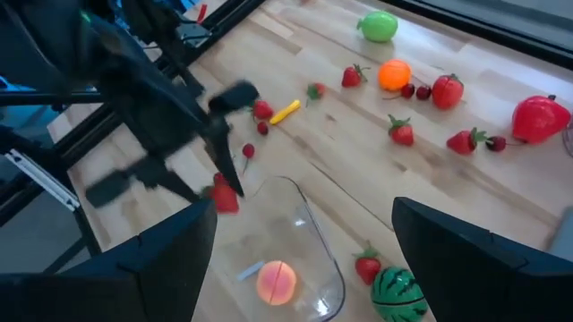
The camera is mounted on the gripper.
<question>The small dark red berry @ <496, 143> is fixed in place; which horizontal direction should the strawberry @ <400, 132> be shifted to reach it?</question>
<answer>right</answer>
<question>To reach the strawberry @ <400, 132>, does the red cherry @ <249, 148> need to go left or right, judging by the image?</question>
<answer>right</answer>
